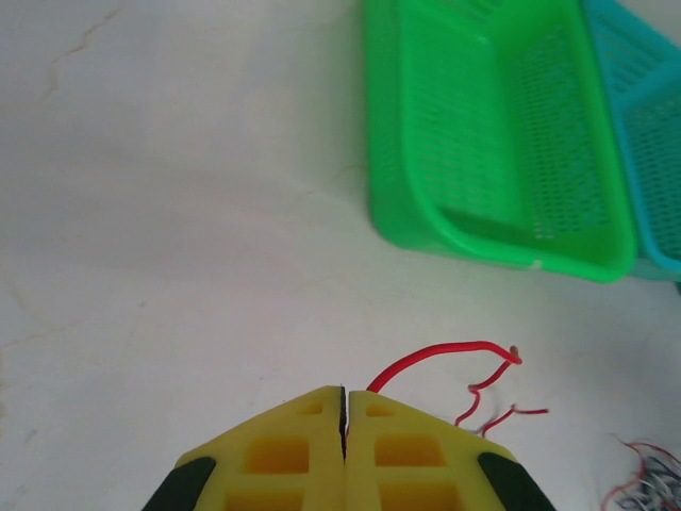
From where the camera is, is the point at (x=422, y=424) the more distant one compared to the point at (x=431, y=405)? No.
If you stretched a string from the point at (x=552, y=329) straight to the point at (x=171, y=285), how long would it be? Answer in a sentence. The 3D distance between the point at (x=552, y=329) and the point at (x=171, y=285) comes to 37.8 centimeters.
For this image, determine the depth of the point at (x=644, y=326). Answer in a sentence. The range from the camera to the point at (x=644, y=326) is 52.6 centimeters.
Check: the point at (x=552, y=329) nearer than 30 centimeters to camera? No.
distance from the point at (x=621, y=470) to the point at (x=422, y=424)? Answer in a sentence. The distance of the point at (x=621, y=470) from the point at (x=422, y=424) is about 48.9 centimeters.
